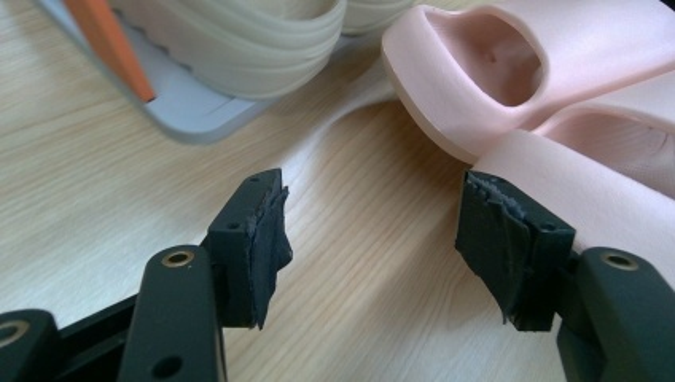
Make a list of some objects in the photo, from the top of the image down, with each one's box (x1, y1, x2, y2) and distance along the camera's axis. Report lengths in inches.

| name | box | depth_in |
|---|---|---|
| pink slide sandal | [382, 0, 675, 162] | 7.0 |
| orange plastic strip | [64, 0, 154, 102] | 5.7 |
| gray plastic tray | [35, 0, 275, 143] | 7.0 |

